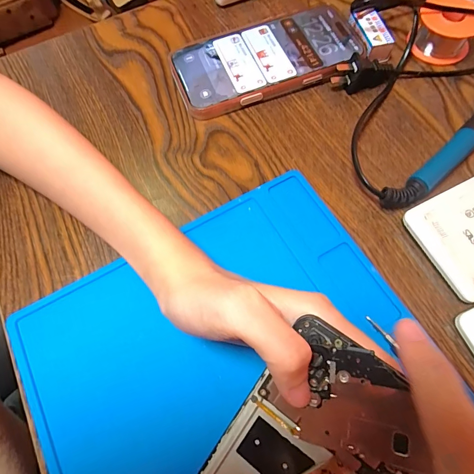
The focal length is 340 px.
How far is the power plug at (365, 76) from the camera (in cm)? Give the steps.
Edges: (337, 65), (385, 82)
Real size across the line of sight ≈ 4.4 cm
Size in pixels = √((385 − 337)² + (82 − 65)²) = 51 px
Distance from the camera = focal length × real size ÷ size in pixels = 340 × 4.4 ÷ 51 = 29.3 cm
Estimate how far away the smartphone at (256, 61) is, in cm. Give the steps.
Edges: (179, 90), (357, 33)
Real size across the line of sight ≈ 16.7 cm
Size in pixels = √((357 − 179)² + (90 − 33)²) = 187 px
Distance from the camera = focal length × real size ÷ size in pixels = 340 × 16.7 ÷ 187 = 30.4 cm
